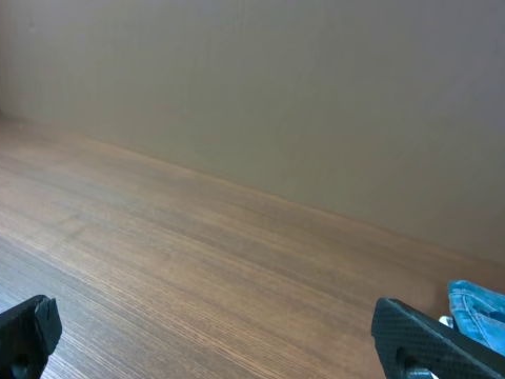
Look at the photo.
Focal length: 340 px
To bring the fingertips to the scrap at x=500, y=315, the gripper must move 30 centimetres to the right, 20 centimetres down and 20 centimetres forward.
